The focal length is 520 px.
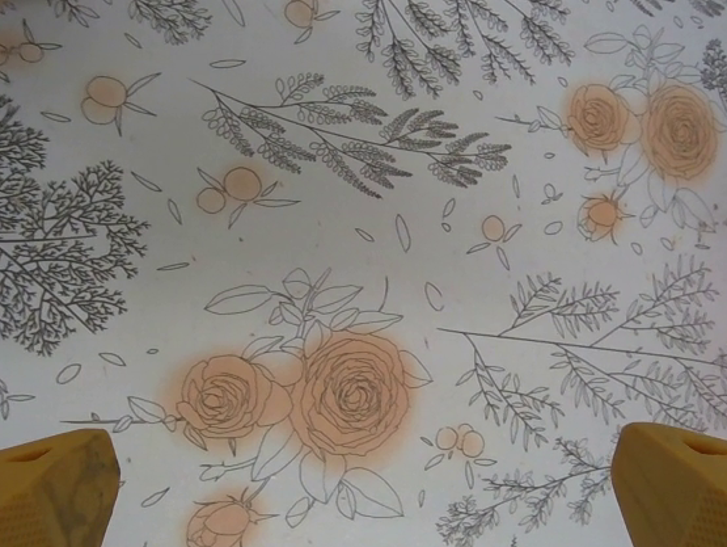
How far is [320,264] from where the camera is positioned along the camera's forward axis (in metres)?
0.17

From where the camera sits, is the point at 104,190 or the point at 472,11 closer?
the point at 104,190

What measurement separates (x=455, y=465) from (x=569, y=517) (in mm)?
54

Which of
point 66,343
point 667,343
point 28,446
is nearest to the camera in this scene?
point 28,446

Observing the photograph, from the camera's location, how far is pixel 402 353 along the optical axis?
17.8 centimetres

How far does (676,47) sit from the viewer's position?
0.705ft

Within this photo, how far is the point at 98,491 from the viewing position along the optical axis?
0.09 m

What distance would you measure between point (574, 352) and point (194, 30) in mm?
175

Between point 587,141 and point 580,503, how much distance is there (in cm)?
13.9

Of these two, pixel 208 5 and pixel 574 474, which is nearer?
pixel 208 5

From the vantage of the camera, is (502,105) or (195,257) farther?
(502,105)

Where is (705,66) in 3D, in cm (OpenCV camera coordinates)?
(14.7, -8.9, 21.9)

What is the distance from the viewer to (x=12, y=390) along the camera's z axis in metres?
0.14

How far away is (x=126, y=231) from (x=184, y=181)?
0.075ft

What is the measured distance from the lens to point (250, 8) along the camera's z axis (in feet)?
0.54

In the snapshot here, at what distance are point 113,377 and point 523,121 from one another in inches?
6.52

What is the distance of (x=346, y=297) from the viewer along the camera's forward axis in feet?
0.57

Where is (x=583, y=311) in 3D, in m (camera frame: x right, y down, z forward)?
(0.085, 0.015, 0.200)

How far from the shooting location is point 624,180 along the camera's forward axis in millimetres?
206

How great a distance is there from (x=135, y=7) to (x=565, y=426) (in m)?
0.21

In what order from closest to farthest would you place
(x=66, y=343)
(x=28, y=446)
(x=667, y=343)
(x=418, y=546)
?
(x=28, y=446)
(x=66, y=343)
(x=418, y=546)
(x=667, y=343)

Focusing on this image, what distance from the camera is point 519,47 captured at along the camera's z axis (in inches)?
7.58

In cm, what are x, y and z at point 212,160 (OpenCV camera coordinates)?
(-4.7, -3.5, 16.0)
